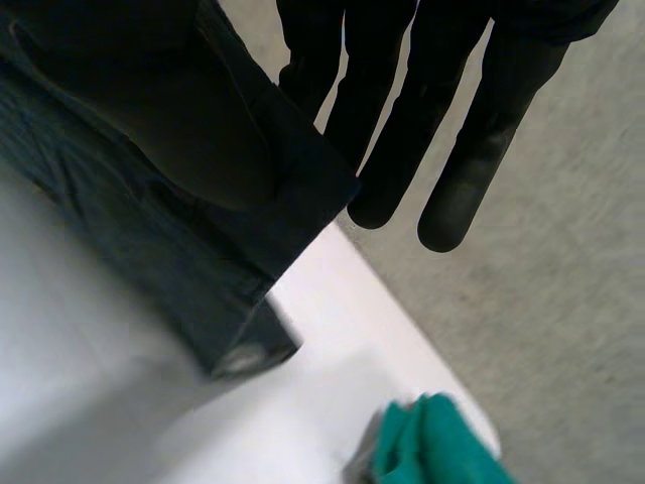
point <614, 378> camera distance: 626 millimeters
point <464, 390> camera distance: 723 millimeters
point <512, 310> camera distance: 676 millimeters
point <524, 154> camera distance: 631 millimeters
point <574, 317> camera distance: 636 millimeters
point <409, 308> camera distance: 755 millimeters
